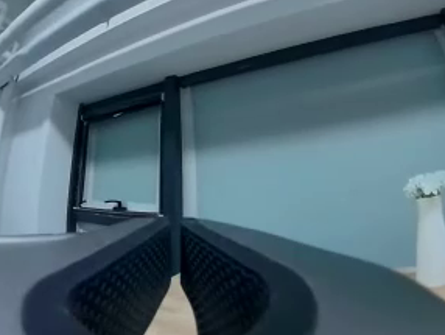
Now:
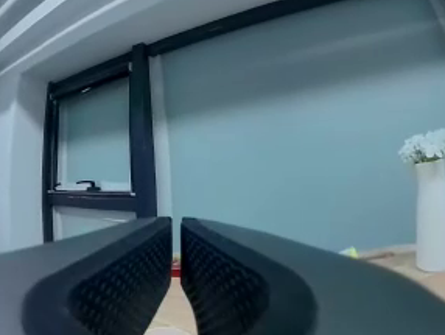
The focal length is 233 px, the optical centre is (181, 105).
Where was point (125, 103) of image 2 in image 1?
[156, 130]
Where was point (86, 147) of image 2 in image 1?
[114, 168]
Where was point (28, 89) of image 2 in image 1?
[61, 109]
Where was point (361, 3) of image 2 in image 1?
[378, 48]
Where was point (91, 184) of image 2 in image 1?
[117, 204]
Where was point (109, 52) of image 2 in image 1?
[143, 81]
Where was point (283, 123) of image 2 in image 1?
[304, 157]
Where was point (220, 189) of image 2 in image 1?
[243, 215]
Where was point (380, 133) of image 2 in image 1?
[391, 168]
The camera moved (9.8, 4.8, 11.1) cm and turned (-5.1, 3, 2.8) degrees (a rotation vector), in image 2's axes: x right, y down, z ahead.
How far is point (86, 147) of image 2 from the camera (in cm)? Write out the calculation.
In image 1: (114, 168)
Lens distortion: too large to triangulate
Depth by eye ≈ 146.5 cm
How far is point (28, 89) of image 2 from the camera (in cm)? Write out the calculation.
In image 1: (61, 109)
Lens distortion: too large to triangulate
Depth by eye ≈ 154.3 cm
